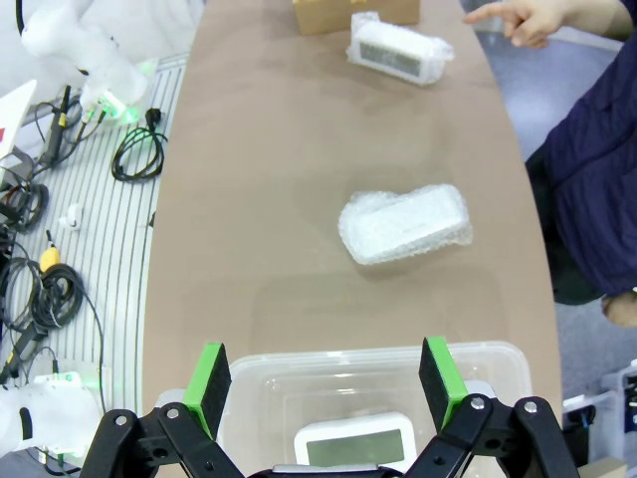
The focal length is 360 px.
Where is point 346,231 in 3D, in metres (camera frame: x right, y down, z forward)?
(0.032, -0.018, 0.419)

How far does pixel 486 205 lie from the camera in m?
0.48

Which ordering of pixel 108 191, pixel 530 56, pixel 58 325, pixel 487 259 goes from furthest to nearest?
pixel 530 56 > pixel 108 191 > pixel 58 325 > pixel 487 259

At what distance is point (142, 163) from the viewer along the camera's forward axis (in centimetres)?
76.1

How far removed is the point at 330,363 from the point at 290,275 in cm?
16.0

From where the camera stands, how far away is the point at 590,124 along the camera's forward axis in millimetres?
458

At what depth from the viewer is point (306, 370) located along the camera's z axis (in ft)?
1.35

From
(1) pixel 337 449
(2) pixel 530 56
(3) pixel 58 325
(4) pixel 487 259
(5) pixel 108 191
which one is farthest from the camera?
(2) pixel 530 56

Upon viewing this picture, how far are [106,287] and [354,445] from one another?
598 mm

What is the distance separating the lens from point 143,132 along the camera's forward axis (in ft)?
2.52

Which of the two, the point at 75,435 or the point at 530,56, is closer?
the point at 75,435

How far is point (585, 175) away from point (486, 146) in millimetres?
191

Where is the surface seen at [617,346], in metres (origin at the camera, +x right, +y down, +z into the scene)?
(1.273, 0.423, 1.123)

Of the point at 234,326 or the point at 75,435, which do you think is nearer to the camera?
the point at 234,326

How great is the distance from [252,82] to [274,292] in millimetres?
393

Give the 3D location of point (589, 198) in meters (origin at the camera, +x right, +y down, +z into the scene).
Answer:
(0.460, -0.082, 0.491)

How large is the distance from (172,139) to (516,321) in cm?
62.8

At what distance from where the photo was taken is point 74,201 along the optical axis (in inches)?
30.19

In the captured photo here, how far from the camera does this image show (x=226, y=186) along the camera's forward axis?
551mm

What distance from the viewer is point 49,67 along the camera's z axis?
1633 millimetres

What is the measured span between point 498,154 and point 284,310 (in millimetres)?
399

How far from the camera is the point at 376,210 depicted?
1.367 ft

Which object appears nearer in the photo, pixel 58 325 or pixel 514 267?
pixel 514 267
